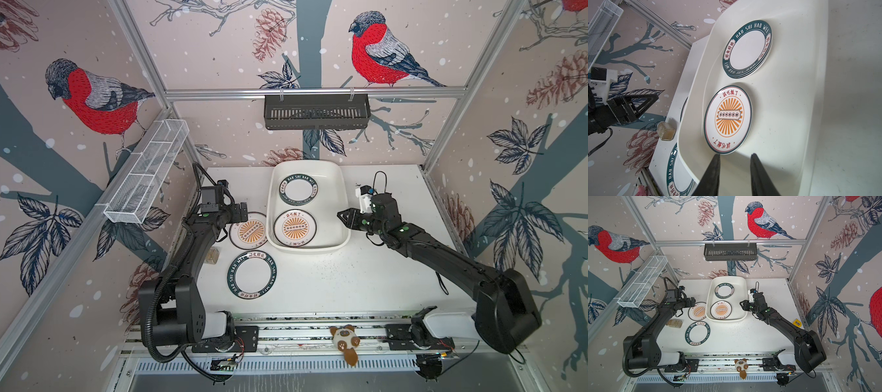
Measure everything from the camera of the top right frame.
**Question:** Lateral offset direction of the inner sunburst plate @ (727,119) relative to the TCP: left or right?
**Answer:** left

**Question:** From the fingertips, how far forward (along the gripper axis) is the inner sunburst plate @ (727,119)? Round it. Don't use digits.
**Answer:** eight inches

